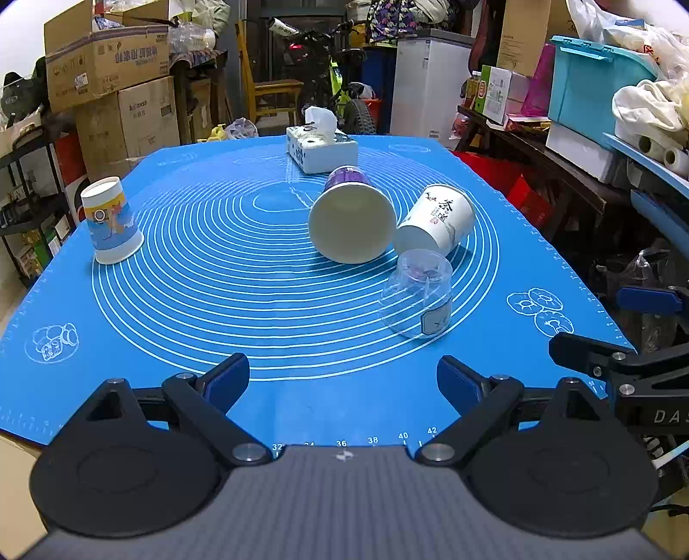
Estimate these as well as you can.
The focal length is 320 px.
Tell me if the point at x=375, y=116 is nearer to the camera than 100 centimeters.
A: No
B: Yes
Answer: A: No
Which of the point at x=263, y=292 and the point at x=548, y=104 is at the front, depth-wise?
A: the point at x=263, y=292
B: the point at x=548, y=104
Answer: A: the point at x=263, y=292
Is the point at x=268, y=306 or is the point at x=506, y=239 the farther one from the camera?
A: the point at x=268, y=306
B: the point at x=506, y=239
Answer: B: the point at x=506, y=239
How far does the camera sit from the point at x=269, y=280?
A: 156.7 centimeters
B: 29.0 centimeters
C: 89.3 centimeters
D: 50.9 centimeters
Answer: B: 29.0 centimeters
